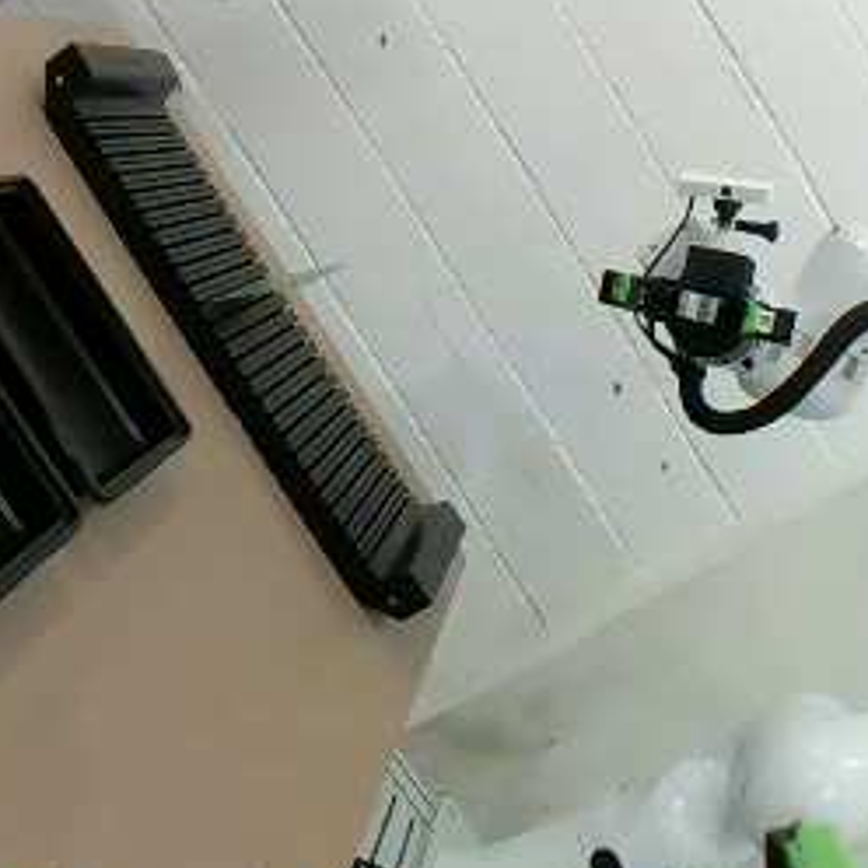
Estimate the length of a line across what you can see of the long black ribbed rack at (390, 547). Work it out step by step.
Real span ≈ 47.0 cm
Edges: (80, 48), (432, 599)
Span in pixels = √((432 - 80)² + (599 - 48)²) = 654 px
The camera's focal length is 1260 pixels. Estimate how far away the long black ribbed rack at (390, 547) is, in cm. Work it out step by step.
Depth = focal length × real span / span in pixels = 1260 × 47.0 / 654 = 90.6 cm
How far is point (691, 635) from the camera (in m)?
2.039
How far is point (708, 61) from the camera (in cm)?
187.0
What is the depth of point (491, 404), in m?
2.053
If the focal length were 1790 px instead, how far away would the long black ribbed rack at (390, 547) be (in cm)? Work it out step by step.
Depth = focal length × real span / span in pixels = 1790 × 47.0 / 654 = 128.6 cm
